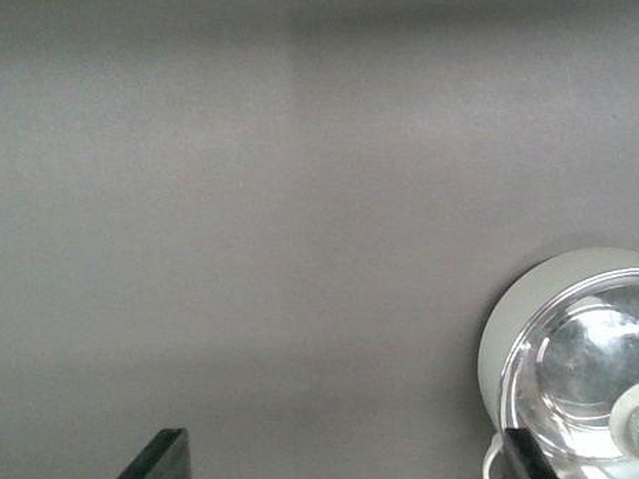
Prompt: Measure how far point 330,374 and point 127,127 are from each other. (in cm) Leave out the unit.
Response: 35.6

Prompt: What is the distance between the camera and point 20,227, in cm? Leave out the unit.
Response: 64.5

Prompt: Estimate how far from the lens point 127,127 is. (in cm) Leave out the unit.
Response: 61.5

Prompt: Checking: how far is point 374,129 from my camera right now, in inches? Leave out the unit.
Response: 22.6

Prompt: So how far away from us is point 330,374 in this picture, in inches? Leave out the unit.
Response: 23.9

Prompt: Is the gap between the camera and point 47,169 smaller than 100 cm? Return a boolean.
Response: True

